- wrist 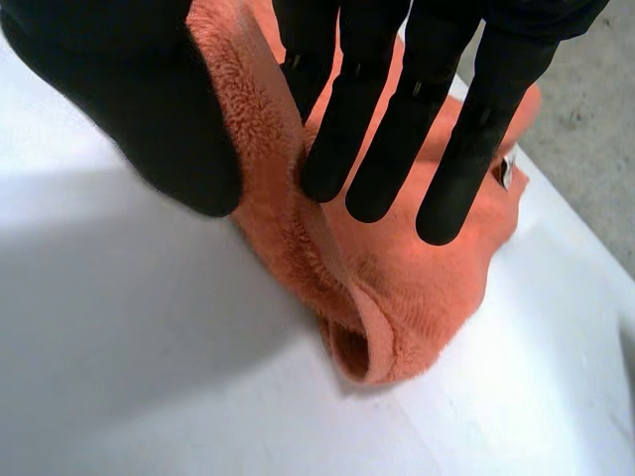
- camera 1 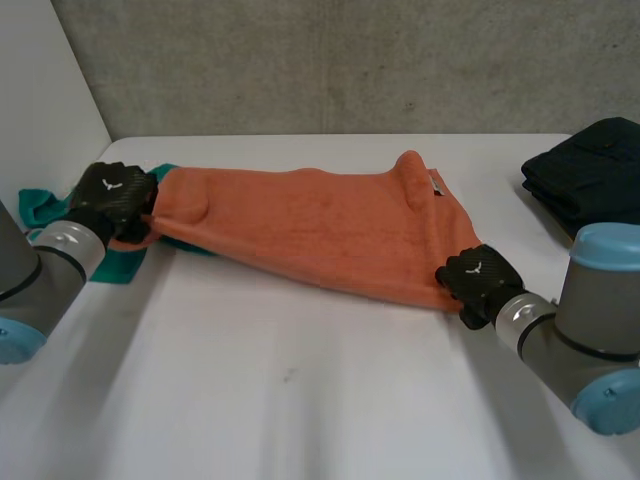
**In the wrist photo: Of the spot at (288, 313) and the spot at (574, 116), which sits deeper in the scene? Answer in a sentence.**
That's the spot at (574, 116).

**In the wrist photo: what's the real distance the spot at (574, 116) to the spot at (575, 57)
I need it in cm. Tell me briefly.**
approx 7.8 cm

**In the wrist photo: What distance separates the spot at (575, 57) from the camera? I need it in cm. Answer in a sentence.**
It's roughly 51.9 cm from the lens.

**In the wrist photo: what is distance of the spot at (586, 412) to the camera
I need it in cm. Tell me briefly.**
Looks like 21.4 cm.

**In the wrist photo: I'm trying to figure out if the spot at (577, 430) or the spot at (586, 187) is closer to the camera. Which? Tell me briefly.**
Should be the spot at (577, 430).

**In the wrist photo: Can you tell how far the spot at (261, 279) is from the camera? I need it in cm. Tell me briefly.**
Close to 13.7 cm.

